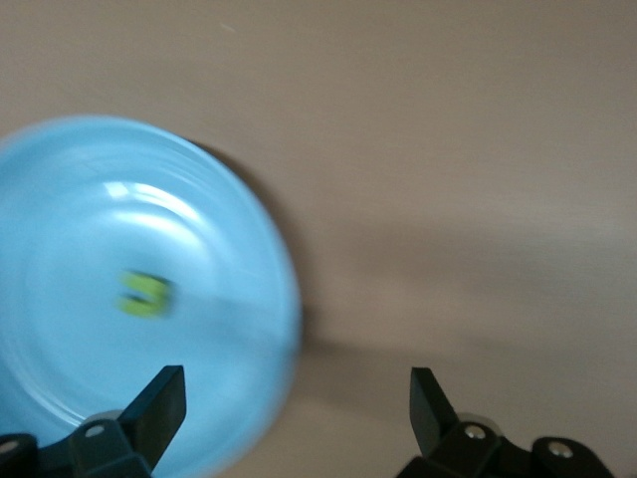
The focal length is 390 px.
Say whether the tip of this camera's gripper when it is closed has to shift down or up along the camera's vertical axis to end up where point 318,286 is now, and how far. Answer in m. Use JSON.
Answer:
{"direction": "up", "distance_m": 0.038}

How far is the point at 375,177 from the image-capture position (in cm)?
21.1

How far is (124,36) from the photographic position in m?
0.21

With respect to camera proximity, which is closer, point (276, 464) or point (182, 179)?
point (182, 179)

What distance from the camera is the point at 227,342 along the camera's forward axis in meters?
0.21

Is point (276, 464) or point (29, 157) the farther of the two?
point (276, 464)

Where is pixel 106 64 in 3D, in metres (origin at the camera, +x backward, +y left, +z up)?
(-0.216, 0.121, 0.101)

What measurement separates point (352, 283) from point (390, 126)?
88 millimetres

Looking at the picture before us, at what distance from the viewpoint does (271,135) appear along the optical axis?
8.38 inches

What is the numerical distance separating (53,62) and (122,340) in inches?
6.42

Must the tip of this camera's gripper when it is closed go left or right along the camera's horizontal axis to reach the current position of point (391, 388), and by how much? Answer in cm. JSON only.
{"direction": "right", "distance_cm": 5.0}

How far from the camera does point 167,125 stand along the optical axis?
216 millimetres

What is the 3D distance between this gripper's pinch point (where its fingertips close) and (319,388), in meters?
0.06

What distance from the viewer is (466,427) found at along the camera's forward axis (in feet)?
0.35

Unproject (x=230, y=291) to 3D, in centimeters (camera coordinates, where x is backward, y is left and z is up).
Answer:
(-21.2, 5.0, -2.6)

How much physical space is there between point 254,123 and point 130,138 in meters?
0.06

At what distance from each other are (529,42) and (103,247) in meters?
0.26

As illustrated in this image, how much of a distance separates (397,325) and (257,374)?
3.20 inches

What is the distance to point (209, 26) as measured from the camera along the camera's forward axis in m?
0.21

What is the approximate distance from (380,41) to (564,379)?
21.2 centimetres

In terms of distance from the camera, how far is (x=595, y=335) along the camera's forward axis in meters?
0.21

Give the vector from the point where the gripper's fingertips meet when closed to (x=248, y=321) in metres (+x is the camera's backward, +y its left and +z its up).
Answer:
(-0.047, 0.030, 0.020)

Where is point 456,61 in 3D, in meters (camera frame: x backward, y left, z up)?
(-0.204, -0.072, 0.097)

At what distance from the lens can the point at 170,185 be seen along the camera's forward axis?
20.8 centimetres
